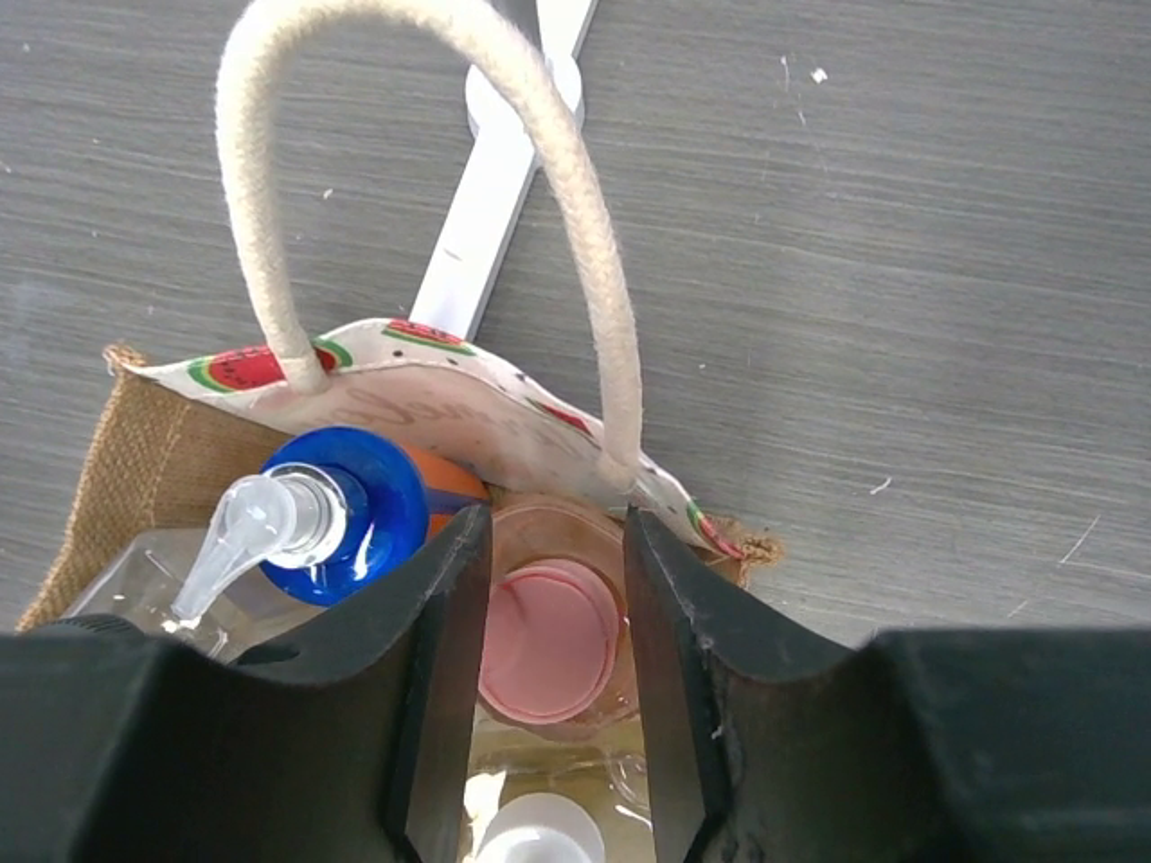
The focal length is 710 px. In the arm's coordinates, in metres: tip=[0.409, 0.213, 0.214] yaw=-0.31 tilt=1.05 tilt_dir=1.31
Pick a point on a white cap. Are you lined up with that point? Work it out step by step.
White cap: at (538, 833)
Going straight down, the gripper lands at: (591, 545)
Gap right in the picture ~ -0.006 m
Gap up in the picture ~ -0.069 m
Picture right, in the arm's axes = (cos(yaw), sin(yaw)) = (cos(-0.31), sin(-0.31)) = (0.952, -0.305)
Picture up, in the arm's axes = (-sin(yaw), cos(yaw)) = (0.305, 0.952)
Move = gap right * picture right + gap up * picture up = -0.006 * (0.952, -0.305) + (-0.069) * (0.305, 0.952) = (-0.027, -0.064) m
New position = tip + move = (0.409, 0.213) + (-0.027, -0.064) = (0.382, 0.149) m
Length of the move = sqrt((-0.027)**2 + (-0.064)**2) = 0.069 m
Lined up (within 0.02 m)? 0.069 >= 0.02, so no
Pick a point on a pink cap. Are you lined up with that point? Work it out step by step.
Pink cap: at (547, 637)
Going straight down, the gripper lands at: (591, 545)
Gap right in the picture ~ -0.005 m
Gap up in the picture ~ -0.027 m
Picture right, in the arm's axes = (cos(yaw), sin(yaw)) = (cos(-0.31), sin(-0.31)) = (0.952, -0.305)
Picture up, in the arm's axes = (-sin(yaw), cos(yaw)) = (0.305, 0.952)
Move = gap right * picture right + gap up * picture up = -0.005 * (0.952, -0.305) + (-0.027) * (0.305, 0.952) = (-0.013, -0.024) m
New position = tip + move = (0.409, 0.213) + (-0.013, -0.024) = (0.396, 0.189) m
Length of the move = sqrt((-0.013)**2 + (-0.024)**2) = 0.027 m
Lined up (within 0.02 m)? 0.027 >= 0.02, so no
